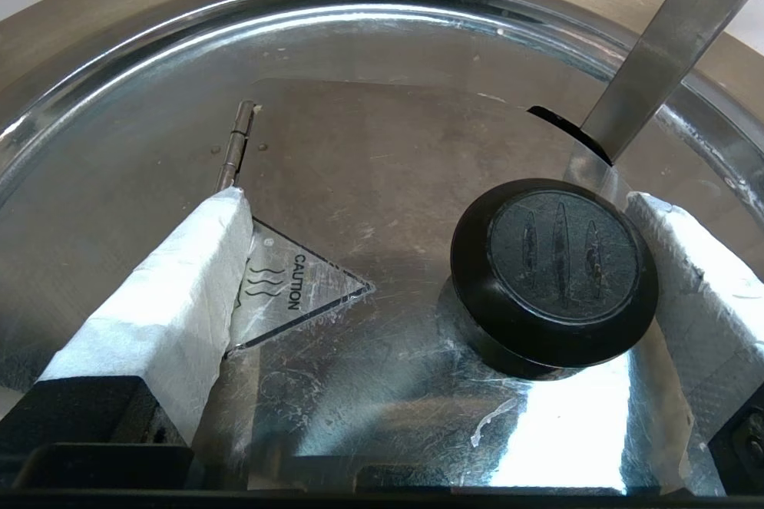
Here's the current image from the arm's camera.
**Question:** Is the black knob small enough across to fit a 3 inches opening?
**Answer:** yes

